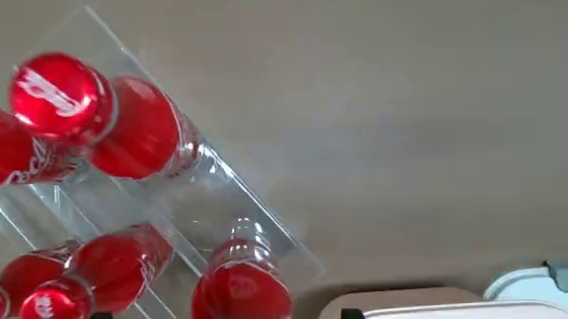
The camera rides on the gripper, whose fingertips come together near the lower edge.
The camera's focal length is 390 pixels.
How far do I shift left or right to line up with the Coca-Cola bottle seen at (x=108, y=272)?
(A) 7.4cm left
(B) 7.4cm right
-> (A) 7.4cm left
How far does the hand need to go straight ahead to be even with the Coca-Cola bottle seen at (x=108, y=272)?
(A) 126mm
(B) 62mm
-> (B) 62mm
